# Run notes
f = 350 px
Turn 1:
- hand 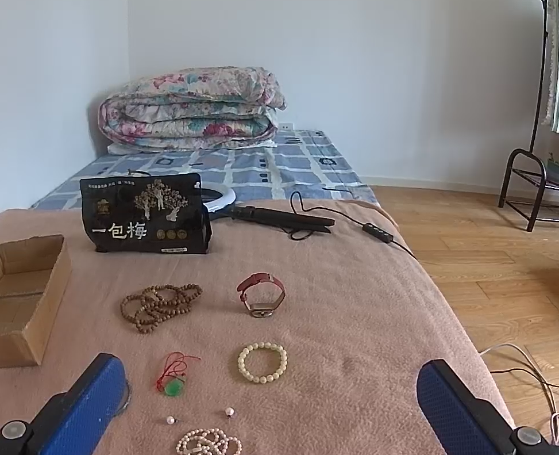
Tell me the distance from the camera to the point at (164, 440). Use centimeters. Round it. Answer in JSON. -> {"estimate_cm": 29}
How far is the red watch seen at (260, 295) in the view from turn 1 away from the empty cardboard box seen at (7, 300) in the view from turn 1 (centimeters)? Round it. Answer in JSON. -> {"estimate_cm": 43}
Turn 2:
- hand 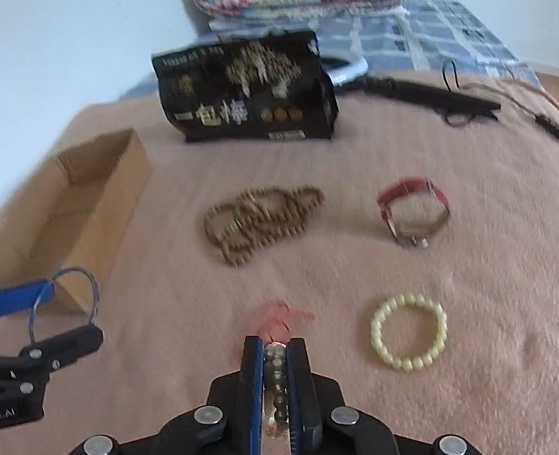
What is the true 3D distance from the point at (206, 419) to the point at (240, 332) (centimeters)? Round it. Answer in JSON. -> {"estimate_cm": 21}
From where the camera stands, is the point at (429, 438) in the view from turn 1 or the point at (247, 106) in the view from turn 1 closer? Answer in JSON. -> {"estimate": "point at (429, 438) in the view from turn 1"}
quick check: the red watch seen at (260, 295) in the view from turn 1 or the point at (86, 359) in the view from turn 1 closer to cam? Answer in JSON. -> {"estimate": "point at (86, 359) in the view from turn 1"}
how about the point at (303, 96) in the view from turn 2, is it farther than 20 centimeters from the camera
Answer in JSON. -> {"estimate": true}
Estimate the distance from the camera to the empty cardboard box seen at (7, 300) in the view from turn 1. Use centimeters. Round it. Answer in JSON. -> {"estimate_cm": 45}
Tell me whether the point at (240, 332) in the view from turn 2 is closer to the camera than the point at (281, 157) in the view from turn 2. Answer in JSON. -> {"estimate": true}
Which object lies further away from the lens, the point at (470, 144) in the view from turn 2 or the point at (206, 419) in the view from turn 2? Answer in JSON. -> {"estimate": "point at (470, 144) in the view from turn 2"}
